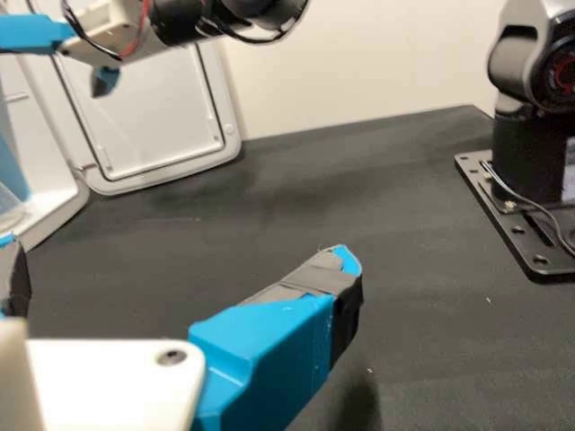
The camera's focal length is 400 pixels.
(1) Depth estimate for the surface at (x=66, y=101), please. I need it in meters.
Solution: 0.615
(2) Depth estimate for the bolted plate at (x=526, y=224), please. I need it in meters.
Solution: 0.344
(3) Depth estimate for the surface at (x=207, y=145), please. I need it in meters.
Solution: 0.707
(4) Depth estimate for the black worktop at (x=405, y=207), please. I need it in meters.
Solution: 0.441
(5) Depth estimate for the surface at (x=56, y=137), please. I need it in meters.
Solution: 0.633
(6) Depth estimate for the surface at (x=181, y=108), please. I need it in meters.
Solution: 0.673
